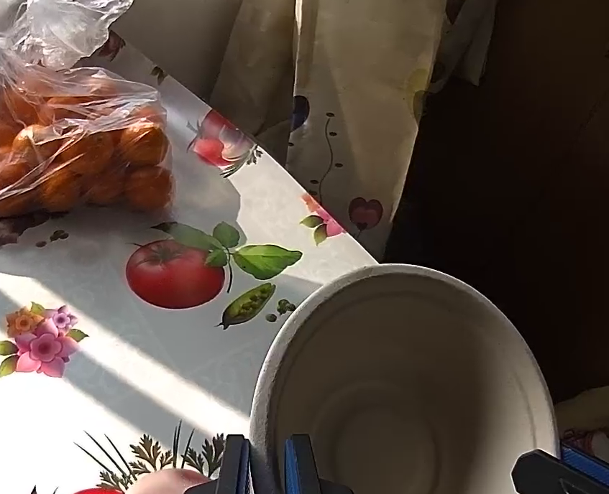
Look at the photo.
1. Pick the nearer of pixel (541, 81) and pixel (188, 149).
Pixel (188, 149).
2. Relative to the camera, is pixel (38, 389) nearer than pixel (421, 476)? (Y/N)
N.
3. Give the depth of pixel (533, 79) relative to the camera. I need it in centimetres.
About 76.8 centimeters.
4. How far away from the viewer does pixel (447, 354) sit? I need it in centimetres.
About 17.8 centimeters.
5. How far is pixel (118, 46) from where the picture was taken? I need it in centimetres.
About 47.2 centimeters.
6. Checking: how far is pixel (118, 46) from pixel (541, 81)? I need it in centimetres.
About 75.3 centimeters.
